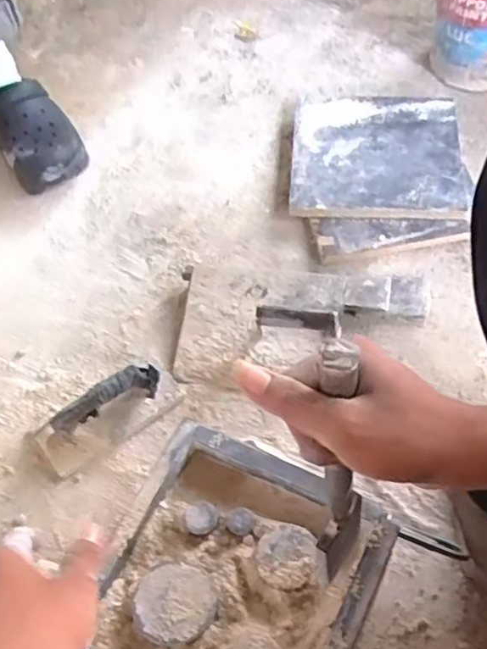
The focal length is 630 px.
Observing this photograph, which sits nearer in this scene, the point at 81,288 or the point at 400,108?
the point at 81,288

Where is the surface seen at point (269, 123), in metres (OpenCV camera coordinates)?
(0.043, -0.312, 1.020)

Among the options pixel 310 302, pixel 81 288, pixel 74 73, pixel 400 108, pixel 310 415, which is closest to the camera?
pixel 310 415

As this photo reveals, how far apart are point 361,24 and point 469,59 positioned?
0.23m

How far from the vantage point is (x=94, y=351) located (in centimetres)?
83.8

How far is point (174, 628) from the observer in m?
0.53

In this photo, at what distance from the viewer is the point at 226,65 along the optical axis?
110.3cm

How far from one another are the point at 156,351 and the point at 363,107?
1.622 ft

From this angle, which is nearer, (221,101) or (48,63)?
(221,101)

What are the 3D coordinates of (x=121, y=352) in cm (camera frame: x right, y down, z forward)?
(-15.8, 3.8, 83.4)

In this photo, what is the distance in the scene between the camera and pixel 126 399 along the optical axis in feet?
2.54

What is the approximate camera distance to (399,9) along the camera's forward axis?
3.734ft

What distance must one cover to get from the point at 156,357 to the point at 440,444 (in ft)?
1.84

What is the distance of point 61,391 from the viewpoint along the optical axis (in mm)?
811

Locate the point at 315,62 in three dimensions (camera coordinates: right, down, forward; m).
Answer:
(0.122, -0.432, 1.087)

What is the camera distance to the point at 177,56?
3.712ft

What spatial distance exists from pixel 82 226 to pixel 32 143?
0.416ft

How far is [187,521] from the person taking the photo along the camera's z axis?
1.905 feet

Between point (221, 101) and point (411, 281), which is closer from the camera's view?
point (411, 281)

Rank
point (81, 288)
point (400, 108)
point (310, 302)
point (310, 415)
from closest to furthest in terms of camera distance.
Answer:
point (310, 415) < point (310, 302) < point (81, 288) < point (400, 108)

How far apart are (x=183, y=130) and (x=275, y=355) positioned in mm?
440

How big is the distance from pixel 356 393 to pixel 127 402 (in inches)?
19.92

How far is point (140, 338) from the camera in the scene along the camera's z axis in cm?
83.9
